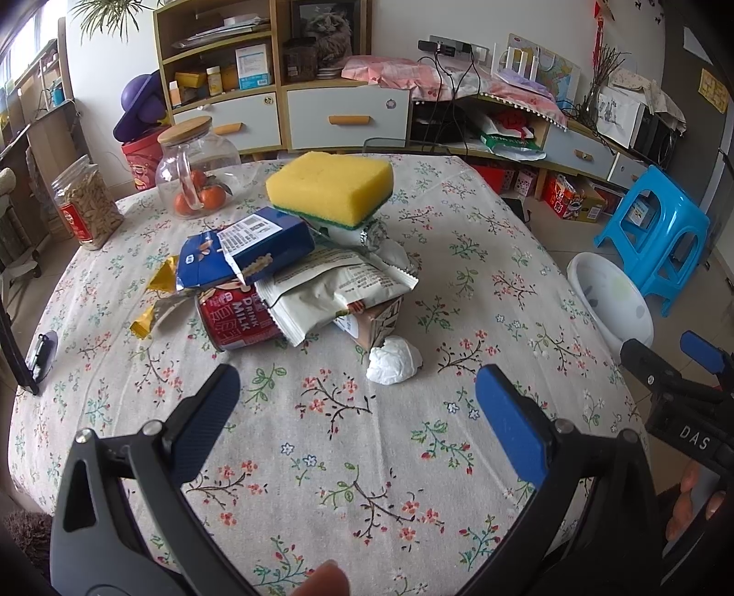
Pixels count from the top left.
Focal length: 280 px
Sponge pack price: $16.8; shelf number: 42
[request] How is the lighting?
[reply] Bright indoor light, fairly even
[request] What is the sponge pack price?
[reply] The sponge pack price is $16.8.
[request] Please tell me the depth of the floral tablecloth at [349, 436] as seen from the camera.
[reply] 17.8 cm
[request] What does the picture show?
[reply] A gripper is reaching over a table with a flowery cloth, where a sponge, a can and various packets are piled together in a cluttered room.
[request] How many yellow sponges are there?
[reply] There is one yellow sponge.
